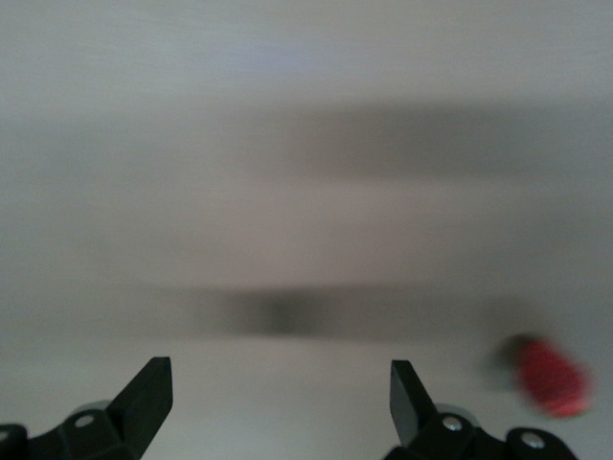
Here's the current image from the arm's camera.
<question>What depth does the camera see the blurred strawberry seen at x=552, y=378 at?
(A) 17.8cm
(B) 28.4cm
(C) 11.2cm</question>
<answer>(A)</answer>
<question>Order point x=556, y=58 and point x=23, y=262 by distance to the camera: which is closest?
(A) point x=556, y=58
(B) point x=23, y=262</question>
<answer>(A)</answer>
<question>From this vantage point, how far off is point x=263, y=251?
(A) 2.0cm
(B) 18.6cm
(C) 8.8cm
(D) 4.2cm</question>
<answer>(B)</answer>
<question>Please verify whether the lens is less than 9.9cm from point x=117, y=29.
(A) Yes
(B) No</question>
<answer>(B)</answer>
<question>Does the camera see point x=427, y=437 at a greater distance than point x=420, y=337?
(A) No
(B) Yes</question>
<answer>(A)</answer>
